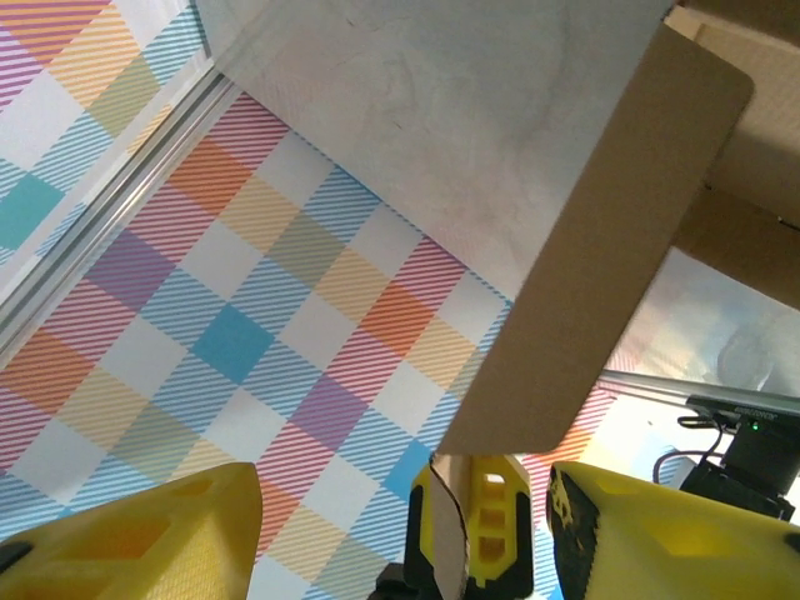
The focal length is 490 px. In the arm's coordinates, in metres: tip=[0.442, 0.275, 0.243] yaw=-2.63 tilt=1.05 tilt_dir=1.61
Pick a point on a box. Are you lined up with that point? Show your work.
Box: pixel (690, 169)
Going straight down, the gripper lands at: (751, 6)
Offset right in the image ≈ 0.013 m (measured parallel to the ground, though from here the point appears left of the landing spot)
Offset up in the image ≈ -0.016 m
Image right, in the arm's axes = (cos(yaw), sin(yaw)) = (cos(-2.63), sin(-2.63)) = (-0.872, -0.490)
Image up, in the arm's axes = (-sin(yaw), cos(yaw)) = (0.490, -0.872)
Move = offset right * image right + offset up * image up = 0.013 * (-0.872, -0.490) + (-0.016) * (0.490, -0.872) = (-0.019, 0.008) m
Goal = tip + move = (0.442, 0.275) + (-0.019, 0.008) = (0.423, 0.283) m
Length of the move = sqrt((-0.019)^2 + 0.008^2) = 0.021 m
Lined up (within 0.02 m)? 0.021 >= 0.02, so no
